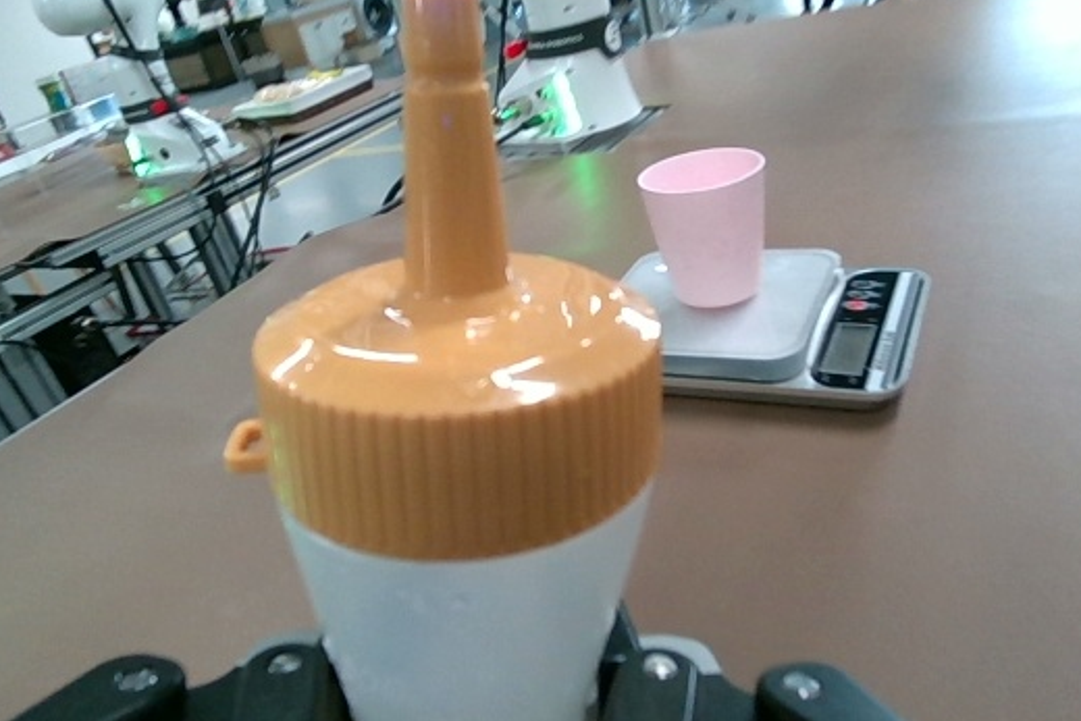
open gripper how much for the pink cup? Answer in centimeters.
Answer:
6.7
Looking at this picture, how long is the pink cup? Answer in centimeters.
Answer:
10.3
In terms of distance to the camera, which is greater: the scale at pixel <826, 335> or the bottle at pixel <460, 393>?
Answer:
scale
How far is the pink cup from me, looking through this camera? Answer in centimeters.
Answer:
45.7
